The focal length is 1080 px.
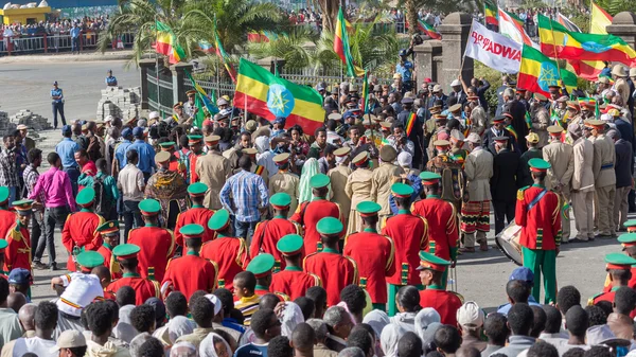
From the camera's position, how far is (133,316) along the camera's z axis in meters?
7.61

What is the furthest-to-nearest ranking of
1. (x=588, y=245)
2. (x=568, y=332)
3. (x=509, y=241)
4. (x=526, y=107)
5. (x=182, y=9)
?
(x=182, y=9) → (x=526, y=107) → (x=588, y=245) → (x=509, y=241) → (x=568, y=332)

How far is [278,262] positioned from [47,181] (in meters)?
4.30

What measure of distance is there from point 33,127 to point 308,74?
7.90 metres

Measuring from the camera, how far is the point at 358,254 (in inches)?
403

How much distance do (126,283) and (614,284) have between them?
415 cm

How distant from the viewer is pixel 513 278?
896 cm

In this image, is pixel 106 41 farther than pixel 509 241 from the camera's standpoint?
Yes

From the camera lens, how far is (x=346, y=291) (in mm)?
8125

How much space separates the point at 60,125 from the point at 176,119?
494 inches

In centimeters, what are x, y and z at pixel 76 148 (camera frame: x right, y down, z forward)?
(-349, -43, 1563)

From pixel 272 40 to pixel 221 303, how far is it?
21057mm

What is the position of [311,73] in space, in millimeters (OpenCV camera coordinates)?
(-169, -2571, 26484)

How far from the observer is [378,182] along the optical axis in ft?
42.7

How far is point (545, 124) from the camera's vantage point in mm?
17625

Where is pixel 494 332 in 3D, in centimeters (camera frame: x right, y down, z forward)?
(119, 103, 727)

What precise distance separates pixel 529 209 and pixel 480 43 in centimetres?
609

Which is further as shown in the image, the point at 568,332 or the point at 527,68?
the point at 527,68

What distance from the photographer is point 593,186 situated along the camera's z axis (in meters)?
14.7

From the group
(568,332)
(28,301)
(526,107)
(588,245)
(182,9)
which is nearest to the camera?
(568,332)

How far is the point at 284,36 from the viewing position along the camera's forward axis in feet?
94.9

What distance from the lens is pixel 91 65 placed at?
47.5m

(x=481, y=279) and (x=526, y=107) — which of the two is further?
(x=526, y=107)
